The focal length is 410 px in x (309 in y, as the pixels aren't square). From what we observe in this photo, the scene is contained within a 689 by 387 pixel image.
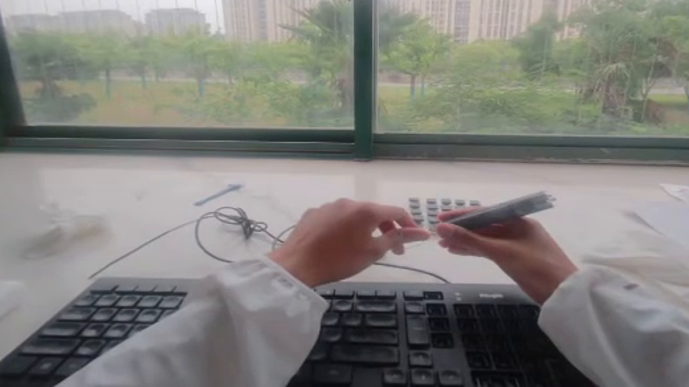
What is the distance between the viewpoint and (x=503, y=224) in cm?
38.6

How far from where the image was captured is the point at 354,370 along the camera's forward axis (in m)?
0.33

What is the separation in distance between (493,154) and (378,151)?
10.21 inches

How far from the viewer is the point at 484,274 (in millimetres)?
458

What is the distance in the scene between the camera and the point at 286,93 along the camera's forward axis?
242.19 inches

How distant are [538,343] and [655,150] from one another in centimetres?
78.1

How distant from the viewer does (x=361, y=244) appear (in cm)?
36.4

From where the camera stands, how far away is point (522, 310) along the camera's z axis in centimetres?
38.4

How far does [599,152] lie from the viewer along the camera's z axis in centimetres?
86.2

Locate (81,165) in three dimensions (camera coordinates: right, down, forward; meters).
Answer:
(-0.572, -0.088, 0.937)

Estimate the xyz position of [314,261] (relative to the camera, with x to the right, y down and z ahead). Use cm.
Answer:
(-2.2, 6.7, 34.3)

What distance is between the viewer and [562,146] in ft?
2.80

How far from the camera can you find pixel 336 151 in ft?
3.14

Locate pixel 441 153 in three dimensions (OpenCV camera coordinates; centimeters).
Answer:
(21.9, -12.0, 90.2)
